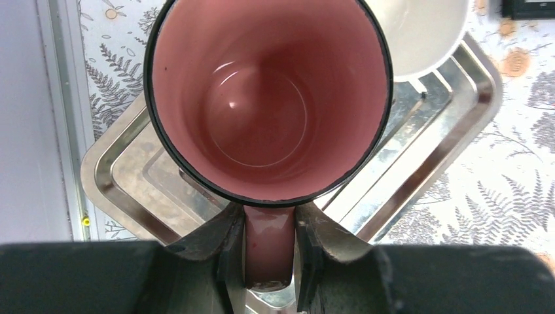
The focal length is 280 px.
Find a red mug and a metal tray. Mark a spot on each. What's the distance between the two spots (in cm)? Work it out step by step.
Red mug: at (268, 72), depth ≈ 14.4 cm
Metal tray: at (137, 186), depth ≈ 25.3 cm
Offset in the image plane ≈ 14.0 cm
Depth offset = 25.3 - 14.4 = 10.9 cm
Distance = √(offset in the image plane² + depth offset²) = √(14.0² + 10.9²) = 17.7 cm
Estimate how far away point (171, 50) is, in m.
0.099
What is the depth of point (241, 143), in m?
0.146
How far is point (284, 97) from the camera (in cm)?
14.7
